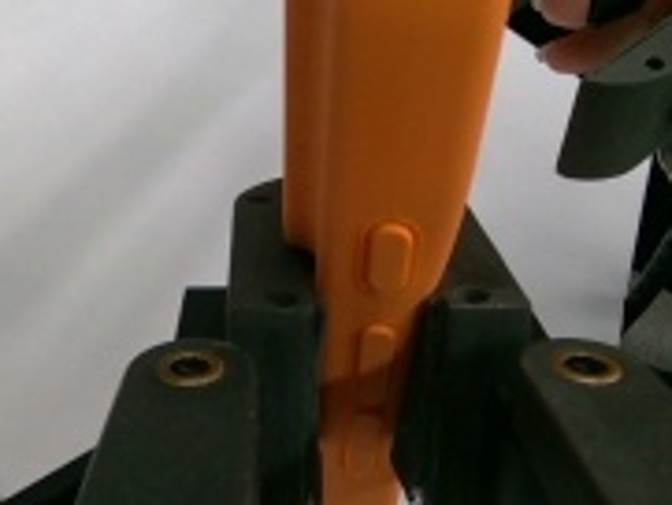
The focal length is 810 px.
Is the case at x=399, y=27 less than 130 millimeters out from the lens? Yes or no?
Yes
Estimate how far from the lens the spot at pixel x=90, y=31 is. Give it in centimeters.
33.1 centimeters
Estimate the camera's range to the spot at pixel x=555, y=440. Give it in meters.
0.068 meters
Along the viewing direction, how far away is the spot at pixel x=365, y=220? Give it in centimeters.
8.0 centimeters
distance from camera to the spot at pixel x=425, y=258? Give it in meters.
0.083 meters
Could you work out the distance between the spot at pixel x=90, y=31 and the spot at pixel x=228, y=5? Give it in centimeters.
8.1 centimeters
